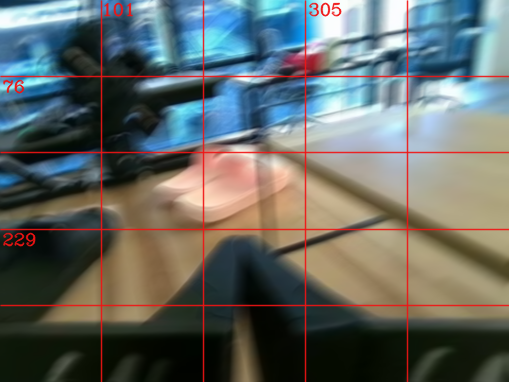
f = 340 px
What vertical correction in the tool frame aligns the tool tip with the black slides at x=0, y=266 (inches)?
7.2 in down

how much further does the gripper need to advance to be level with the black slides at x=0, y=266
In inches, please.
Approx. 10.7 in

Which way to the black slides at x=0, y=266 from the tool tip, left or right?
Left

